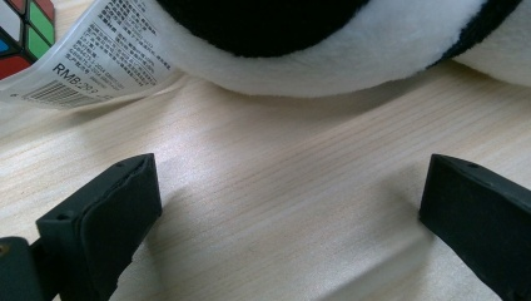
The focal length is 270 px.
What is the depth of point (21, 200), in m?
0.100
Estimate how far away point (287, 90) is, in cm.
8.0
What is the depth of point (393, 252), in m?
0.091
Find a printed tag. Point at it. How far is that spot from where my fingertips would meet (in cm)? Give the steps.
Where the fingertips would meet: at (288, 168), depth: about 11.4 cm
Printed tag: at (94, 55), depth: about 8.9 cm
Forward = object depth - fingertip depth = 8.9 - 11.4 = -2.5 cm
Right of the fingertips: about -6.6 cm
Down from the fingertips: about -3.9 cm
Distance = sqrt(forward^2 + right^2 + down^2) = sqrt((-2.5)^2 + (-6.6)^2 + (-3.9)^2) = 8.1 cm
